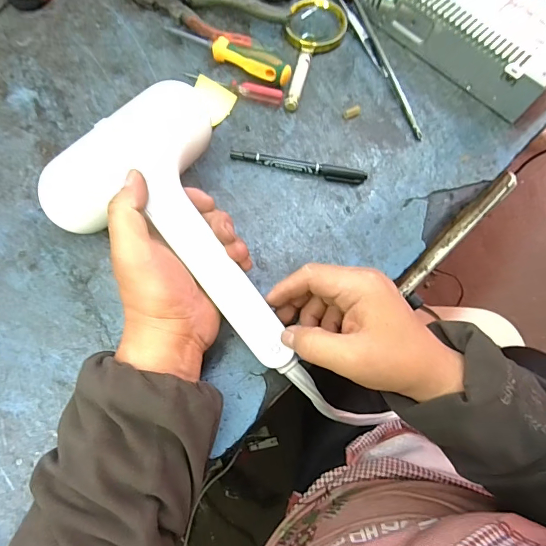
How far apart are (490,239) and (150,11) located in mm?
1229

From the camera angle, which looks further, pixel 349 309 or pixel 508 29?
pixel 508 29

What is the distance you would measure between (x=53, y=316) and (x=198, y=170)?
19.9 cm

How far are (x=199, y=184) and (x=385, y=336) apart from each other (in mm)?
230

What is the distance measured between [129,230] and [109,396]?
11.1cm

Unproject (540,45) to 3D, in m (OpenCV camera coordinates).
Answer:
(0.258, -0.220, 0.433)

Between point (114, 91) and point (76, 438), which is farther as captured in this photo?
point (114, 91)

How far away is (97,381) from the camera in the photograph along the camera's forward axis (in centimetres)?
24.5

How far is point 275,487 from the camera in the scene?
1025 millimetres

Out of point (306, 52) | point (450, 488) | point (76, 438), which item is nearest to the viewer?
point (76, 438)

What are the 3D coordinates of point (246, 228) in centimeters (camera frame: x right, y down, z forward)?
(-2.9, -4.2, 38.8)

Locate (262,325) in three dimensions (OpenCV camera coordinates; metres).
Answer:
(-0.010, 0.044, 0.320)

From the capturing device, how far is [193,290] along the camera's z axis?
0.287 m

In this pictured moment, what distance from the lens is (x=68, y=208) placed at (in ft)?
1.063

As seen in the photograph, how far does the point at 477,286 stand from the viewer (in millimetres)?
1332

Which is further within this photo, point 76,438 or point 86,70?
point 86,70

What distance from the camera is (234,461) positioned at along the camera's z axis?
1.013m

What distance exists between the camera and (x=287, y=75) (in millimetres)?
430

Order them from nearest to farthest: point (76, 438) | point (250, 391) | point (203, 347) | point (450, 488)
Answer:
point (76, 438) < point (203, 347) < point (250, 391) < point (450, 488)

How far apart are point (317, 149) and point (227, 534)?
1.005 m

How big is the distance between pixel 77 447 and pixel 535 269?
1.436m

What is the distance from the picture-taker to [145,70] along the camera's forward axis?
440 mm

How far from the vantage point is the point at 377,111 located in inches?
17.77
